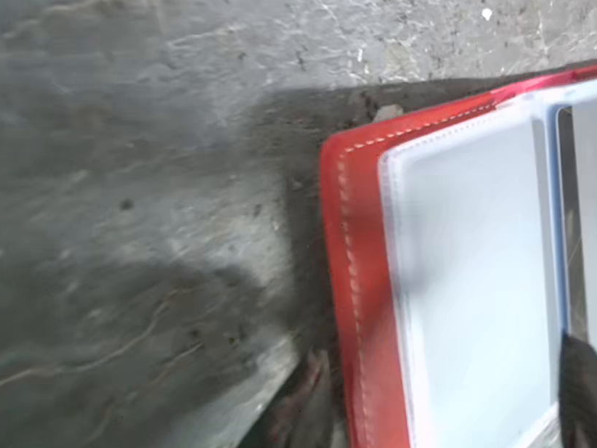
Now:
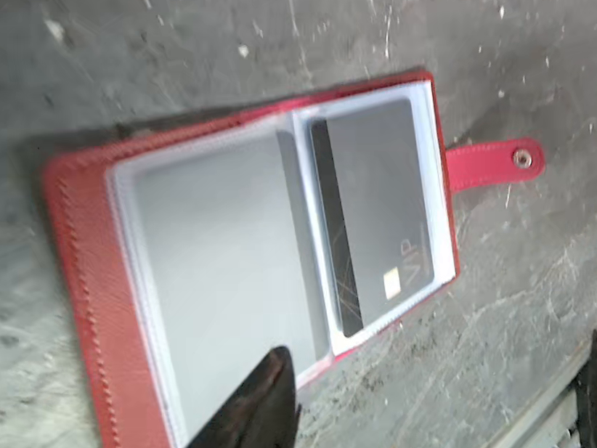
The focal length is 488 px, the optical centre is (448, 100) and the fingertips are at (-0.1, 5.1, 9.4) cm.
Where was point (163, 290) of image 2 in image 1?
[420, 313]
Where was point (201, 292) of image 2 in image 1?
[458, 318]
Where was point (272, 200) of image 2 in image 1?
[524, 204]
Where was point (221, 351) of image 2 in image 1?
[470, 398]
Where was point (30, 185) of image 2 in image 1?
[279, 168]
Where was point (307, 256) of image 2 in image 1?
[549, 276]
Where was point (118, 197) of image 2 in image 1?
[390, 191]
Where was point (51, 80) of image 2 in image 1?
[304, 34]
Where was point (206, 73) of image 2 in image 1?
[451, 38]
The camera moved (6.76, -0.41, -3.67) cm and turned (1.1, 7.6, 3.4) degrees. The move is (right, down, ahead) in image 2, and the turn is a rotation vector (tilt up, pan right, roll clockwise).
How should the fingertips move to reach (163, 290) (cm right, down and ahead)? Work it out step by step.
Match in image 1: (420, 313)
Lens distortion: small
Corrected for the turn = (420, 313) rotated by (-1.1, -7.6, -3.4) degrees = (367, 331)
Disparity in x = 367 − 163 = 204 px
Pixels from centre = 367 − 448 = -81 px
Depth = (focal length × move right − pixels from centre × move ahead) ÷ disparity = (488 × 6.76 − (-81) × (-3.67)) ÷ 204 = (3298.88 − 297.27) ÷ 204 = 3001.61 ÷ 204 = 14.7 cm
Right of the camera ≈ -8.6 cm
Down from the camera ≈ 5.4 cm
From the fingertips = (right, down, depth) − fingertips = (-8.6, 5.4, 14.7) − (-0.1, 5.1, 9.4) = (-8.5, 0.3, 5.3) cm
Between the fingers? no
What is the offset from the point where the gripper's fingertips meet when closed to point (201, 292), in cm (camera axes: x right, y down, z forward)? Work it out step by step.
Match in image 1: (458, 318)
Lens distortion: small
Corrected for the turn = (458, 318) rotated by (-1.1, -7.6, -3.4) degrees = (406, 331)
Disparity in x = 406 − 201 = 205 px
Pixels from centre = 406 − 448 = -42 px
Depth = (focal length × move right − pixels from centre × move ahead) ÷ disparity = (488 × 6.76 − (-42) × (-3.67)) ÷ 205 = (3298.88 − 154.14) ÷ 205 = 3144.74 ÷ 205 = 15.3 cm
Right of the camera ≈ -7.7 cm
Down from the camera ≈ 5.7 cm
From the fingertips = (right, down, depth) − fingertips = (-7.7, 5.7, 15.3) − (-0.1, 5.1, 9.4) = (-7.6, 0.6, 5.9) cm
Between the fingers? no
